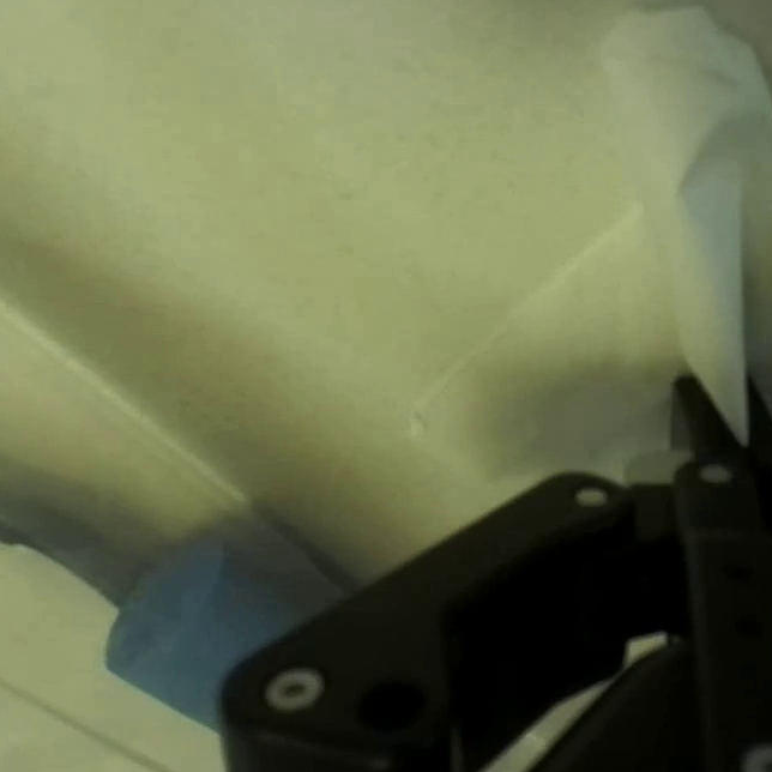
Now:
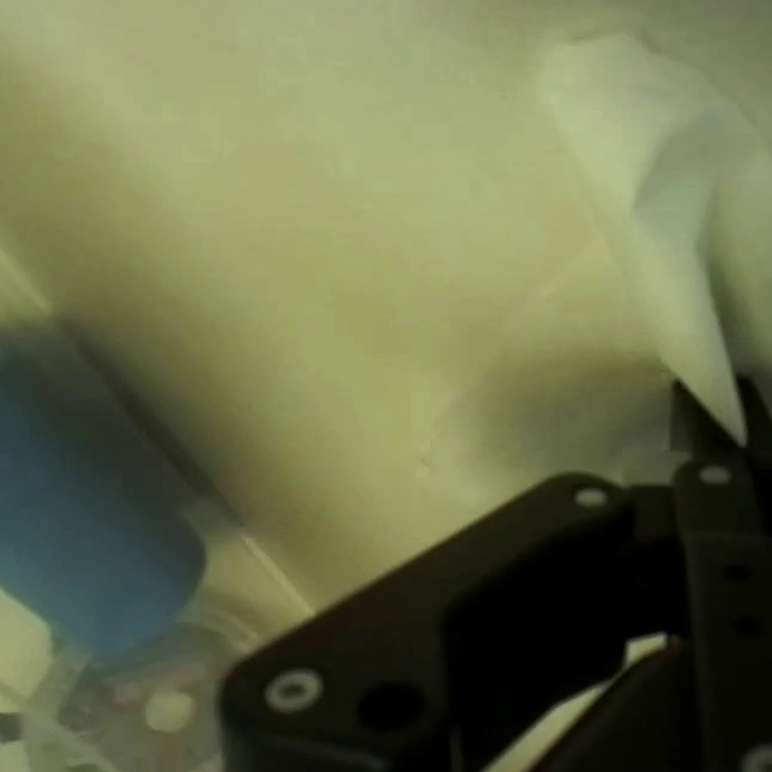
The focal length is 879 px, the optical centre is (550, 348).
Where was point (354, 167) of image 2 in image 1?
[485, 324]
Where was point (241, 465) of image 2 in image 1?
hidden
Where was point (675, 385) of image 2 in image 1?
moved
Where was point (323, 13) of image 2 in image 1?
[437, 209]
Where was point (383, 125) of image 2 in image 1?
[503, 284]
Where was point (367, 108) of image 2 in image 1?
[487, 274]
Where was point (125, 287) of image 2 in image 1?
[309, 469]
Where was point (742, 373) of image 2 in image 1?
moved
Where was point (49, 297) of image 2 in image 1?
[248, 492]
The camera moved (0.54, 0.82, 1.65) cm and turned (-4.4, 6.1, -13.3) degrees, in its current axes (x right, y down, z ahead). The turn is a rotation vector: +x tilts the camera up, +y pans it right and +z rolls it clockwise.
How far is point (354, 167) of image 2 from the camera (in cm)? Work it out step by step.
Match in image 1: (485, 324)
Lens distortion: small
Corrected for the turn = (485, 324) rotated by (4.4, -6.1, 13.3) degrees = (405, 230)
Shift in y = 230 − 167 = 63 px
Pixels from centre = 230 − 348 = -118 px
Depth = (focal length × move down − pixels from centre × move ahead) ÷ shift = (879 × 0.82 − (-118) × 1.65) ÷ 63 = (720.78 − (-194.7)) ÷ 63 = 915.48 ÷ 63 = 14.5 cm
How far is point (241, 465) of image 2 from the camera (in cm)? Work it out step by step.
Match in image 1: hidden, so can't triangulate
Depth ≈ 18.2 cm
